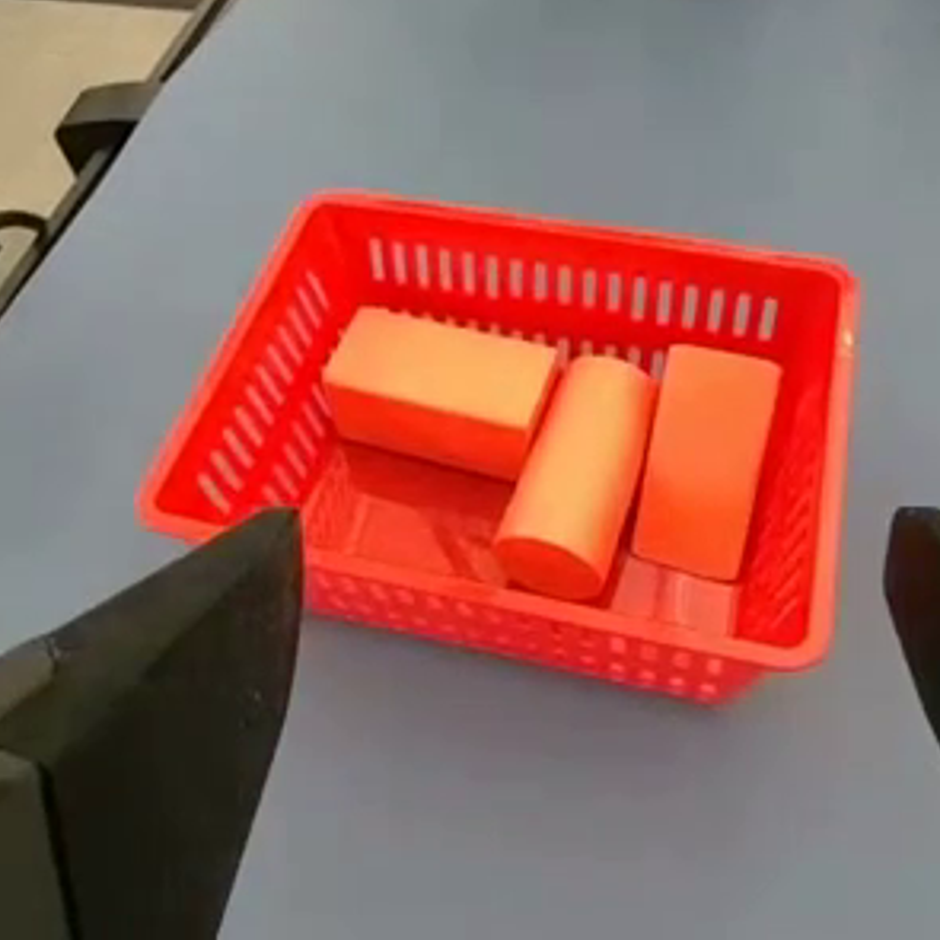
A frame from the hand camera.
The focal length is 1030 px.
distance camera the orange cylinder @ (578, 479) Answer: The depth is 25.1 centimeters.
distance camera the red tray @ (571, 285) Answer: The depth is 27.9 centimeters.
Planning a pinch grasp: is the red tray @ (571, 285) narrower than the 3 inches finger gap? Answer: No
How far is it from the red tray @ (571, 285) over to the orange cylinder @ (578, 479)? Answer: Just about 5.7 centimeters.
